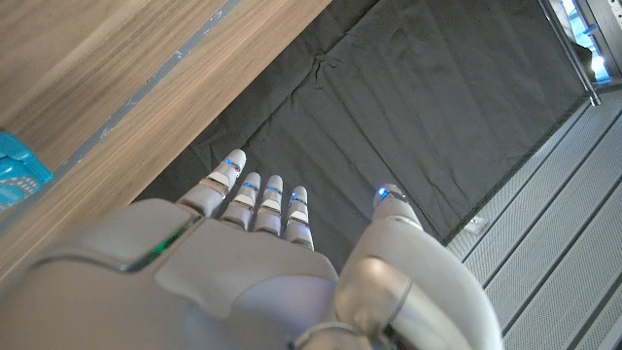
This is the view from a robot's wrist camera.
(1) Let me know the depth of the spot at (347, 235).
A: 35.1 centimetres
B: 74.6 centimetres
C: 16.5 centimetres
Solution: B
(2) I'd like the distance from the camera to the spot at (327, 154).
A: 67.7 centimetres
B: 148.4 centimetres
Solution: A
(3) At what distance from the camera does the spot at (85, 179) appear?
A: 27.9 centimetres
B: 18.2 centimetres
Solution: A
(4) From where the camera sits, does the spot at (282, 112) lie nearer than the spot at (472, 252)?
A: Yes
B: No
Solution: A
